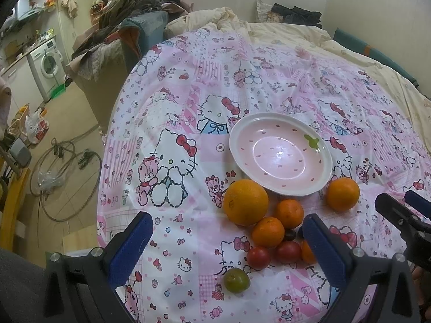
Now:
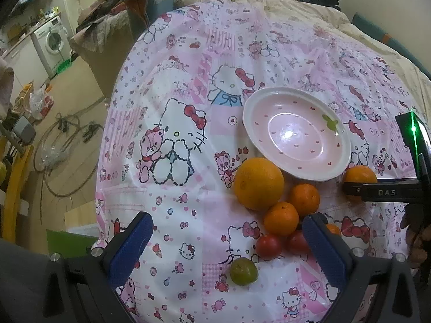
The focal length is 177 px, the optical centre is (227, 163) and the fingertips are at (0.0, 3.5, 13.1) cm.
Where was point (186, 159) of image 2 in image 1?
[180, 184]
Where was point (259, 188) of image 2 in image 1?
[246, 206]
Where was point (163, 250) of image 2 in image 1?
[163, 264]
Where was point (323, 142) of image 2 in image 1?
[306, 160]
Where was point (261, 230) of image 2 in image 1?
[251, 243]
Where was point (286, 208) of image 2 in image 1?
[271, 221]
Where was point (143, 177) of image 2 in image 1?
[142, 201]
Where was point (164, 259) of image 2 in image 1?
[164, 272]
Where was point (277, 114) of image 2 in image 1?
[261, 138]
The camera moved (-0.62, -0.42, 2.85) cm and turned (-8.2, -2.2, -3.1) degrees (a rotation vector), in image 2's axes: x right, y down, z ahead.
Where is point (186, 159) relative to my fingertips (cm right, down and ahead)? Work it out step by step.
Match in image 1: (180, 184)
Lens distortion: small
With the camera's turn undone = (180, 184) rotated by (8.2, 2.2, 3.1) degrees = (187, 156)
Parallax in y = 156 − 159 = -3 px, too small to triangulate
Depth by eye ≈ 21.8 cm
Right of the camera = (x − centre x) × depth ÷ focal length = (186 − 227) × 21.8 ÷ 177 = -5.0 cm
Down from the camera = (y − centre y) × depth ÷ focal length = (159 − 163) × 21.8 ÷ 177 = -0.5 cm
Offset = (right, down, depth) − fingertips = (-5.0, -0.5, 21.8) − (0.0, 3.5, 13.1) = (-5.0, -4.0, 8.7) cm
Is that point where the fingertips would close? no
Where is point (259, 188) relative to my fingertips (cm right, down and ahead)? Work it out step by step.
Match in image 1: (246, 206)
Lens distortion: small
With the camera's turn undone = (246, 206) rotated by (8.2, 2.2, 3.1) degrees = (251, 181)
Parallax in x = 251 − 259 = -8 px, too small to triangulate
Depth by eye ≈ 19.1 cm
Right of the camera = (x − centre x) × depth ÷ focal length = (259 − 227) × 19.1 ÷ 177 = 3.5 cm
Down from the camera = (y − centre y) × depth ÷ focal length = (188 − 163) × 19.1 ÷ 177 = 2.7 cm
Offset = (right, down, depth) − fingertips = (3.5, 2.7, 19.1) − (0.0, 3.5, 13.1) = (3.5, -0.8, 6.0) cm
Is that point where the fingertips would close? no
